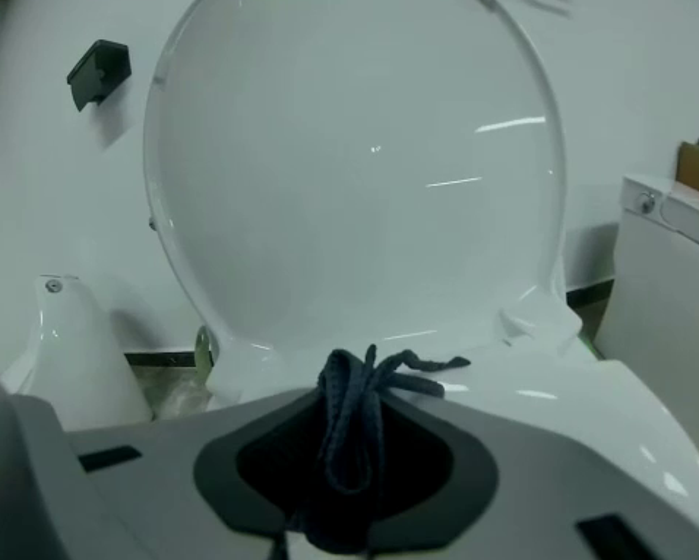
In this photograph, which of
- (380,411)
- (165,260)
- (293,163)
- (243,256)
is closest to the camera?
(380,411)

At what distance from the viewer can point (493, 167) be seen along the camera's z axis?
135 mm

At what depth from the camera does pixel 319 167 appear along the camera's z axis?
5.79 inches

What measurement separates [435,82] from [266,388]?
256 millimetres

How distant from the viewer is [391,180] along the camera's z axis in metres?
0.147

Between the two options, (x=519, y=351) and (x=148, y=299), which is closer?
(x=519, y=351)

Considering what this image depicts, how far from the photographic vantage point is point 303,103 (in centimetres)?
13.4

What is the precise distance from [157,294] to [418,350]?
34.12 inches

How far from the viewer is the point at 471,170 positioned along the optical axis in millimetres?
138

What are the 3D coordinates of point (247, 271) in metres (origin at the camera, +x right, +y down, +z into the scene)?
(-0.084, -0.007, 0.172)

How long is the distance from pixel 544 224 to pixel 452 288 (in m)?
0.094

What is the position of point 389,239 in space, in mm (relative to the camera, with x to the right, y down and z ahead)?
(29, -30, 158)

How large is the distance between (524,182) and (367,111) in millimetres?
127

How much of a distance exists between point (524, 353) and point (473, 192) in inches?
4.85

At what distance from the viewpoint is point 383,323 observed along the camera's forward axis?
17.6 cm

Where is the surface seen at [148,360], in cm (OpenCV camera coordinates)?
(-96.8, 38.7, 80.9)

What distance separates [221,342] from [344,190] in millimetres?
172

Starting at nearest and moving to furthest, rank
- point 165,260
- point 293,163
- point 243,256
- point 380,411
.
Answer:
point 380,411 → point 293,163 → point 243,256 → point 165,260

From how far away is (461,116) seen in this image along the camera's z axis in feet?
0.419

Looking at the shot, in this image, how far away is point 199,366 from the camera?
0.266m

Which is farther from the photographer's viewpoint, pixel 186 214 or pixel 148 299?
pixel 148 299

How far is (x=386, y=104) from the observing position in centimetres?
13.2
